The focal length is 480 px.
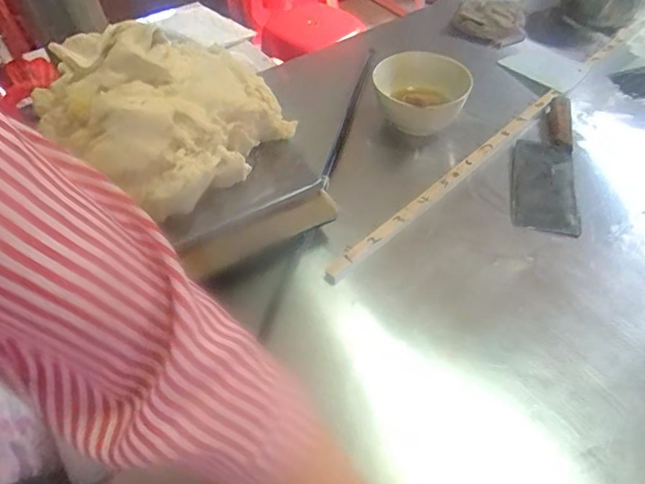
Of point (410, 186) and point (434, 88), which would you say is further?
point (434, 88)

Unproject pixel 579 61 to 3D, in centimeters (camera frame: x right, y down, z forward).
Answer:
(48.9, -34.4, 87.5)

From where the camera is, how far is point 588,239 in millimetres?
597

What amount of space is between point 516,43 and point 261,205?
2.125 feet

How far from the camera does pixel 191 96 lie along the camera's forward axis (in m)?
0.489

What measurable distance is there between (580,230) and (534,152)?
0.520 ft

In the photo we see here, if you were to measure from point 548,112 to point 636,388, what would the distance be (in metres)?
0.460

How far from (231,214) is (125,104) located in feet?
0.479

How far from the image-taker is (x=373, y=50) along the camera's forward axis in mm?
873

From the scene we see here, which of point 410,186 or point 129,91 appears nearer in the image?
point 129,91

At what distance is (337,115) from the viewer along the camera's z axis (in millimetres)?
990

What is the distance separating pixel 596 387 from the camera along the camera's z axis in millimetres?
474

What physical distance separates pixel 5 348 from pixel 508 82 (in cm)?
82.5

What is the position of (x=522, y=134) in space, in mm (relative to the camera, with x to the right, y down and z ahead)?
(307, -166, 713)

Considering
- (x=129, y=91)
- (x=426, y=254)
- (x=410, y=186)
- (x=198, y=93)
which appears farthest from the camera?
(x=410, y=186)

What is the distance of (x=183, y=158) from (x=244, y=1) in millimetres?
2294

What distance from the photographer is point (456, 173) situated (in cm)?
66.6

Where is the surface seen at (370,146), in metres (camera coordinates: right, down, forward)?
(0.078, -0.153, 0.761)

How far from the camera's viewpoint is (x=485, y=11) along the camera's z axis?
0.929 metres

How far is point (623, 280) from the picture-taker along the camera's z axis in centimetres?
55.0

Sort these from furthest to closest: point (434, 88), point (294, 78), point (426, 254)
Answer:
1. point (294, 78)
2. point (434, 88)
3. point (426, 254)

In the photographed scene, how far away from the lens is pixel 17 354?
27.4 cm

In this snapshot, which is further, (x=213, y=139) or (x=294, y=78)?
(x=294, y=78)
